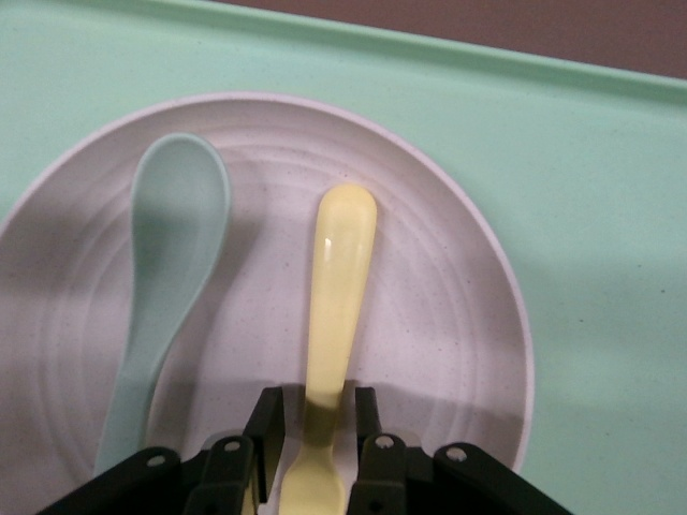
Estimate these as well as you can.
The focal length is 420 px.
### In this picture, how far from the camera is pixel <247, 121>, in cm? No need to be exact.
It's 15cm away.

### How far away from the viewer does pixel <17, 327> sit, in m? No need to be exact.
0.15m or so.

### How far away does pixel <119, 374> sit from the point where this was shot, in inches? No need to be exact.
Close to 6in.

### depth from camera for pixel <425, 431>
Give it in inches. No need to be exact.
7in from the camera.

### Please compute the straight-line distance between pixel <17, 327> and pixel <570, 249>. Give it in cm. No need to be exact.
They're about 21cm apart.

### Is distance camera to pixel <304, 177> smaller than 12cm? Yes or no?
no

